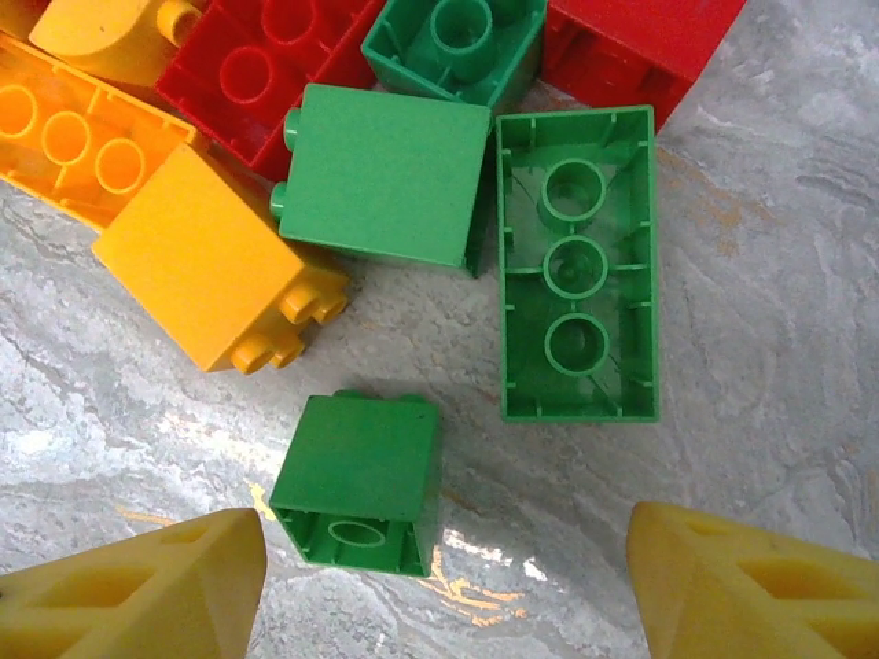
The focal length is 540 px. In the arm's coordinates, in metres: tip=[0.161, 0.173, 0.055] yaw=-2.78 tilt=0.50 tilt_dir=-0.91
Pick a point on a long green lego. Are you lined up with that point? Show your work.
Long green lego: at (576, 268)
Where the gripper would land: (473, 475)
Gap right in the picture: about 0.026 m
Gap up in the picture: about 0.050 m
Picture right, in the arm's axes = (cos(yaw), sin(yaw)) = (cos(-2.78), sin(-2.78)) = (-0.935, -0.354)
Picture up, in the arm's axes = (-sin(yaw), cos(yaw)) = (0.354, -0.935)
Move = gap right * picture right + gap up * picture up = 0.026 * (-0.935, -0.354) + 0.050 * (0.354, -0.935) = (-0.007, -0.056) m
New position = tip + move = (0.161, 0.173) + (-0.007, -0.056) = (0.154, 0.117) m
Length of the move = sqrt((-0.007)^2 + (-0.056)^2) = 0.056 m
Lined up (within 0.02 m)? 0.056 >= 0.02, so no
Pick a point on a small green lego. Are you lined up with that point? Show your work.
Small green lego: at (359, 481)
Where the gripper would land: (473, 475)
Gap right in the picture: about -0.021 m
Gap up in the picture: about 0.005 m
Picture right, in the arm's axes = (cos(yaw), sin(yaw)) = (cos(-2.78), sin(-2.78)) = (-0.935, -0.354)
Picture up, in the arm's axes = (-sin(yaw), cos(yaw)) = (0.354, -0.935)
Move = gap right * picture right + gap up * picture up = -0.021 * (-0.935, -0.354) + 0.005 * (0.354, -0.935) = (0.021, 0.003) m
New position = tip + move = (0.161, 0.173) + (0.021, 0.003) = (0.182, 0.176) m
Length of the move = sqrt(0.021^2 + 0.003^2) = 0.021 m
Lined up (within 0.02 m)? 0.021 >= 0.02, so no
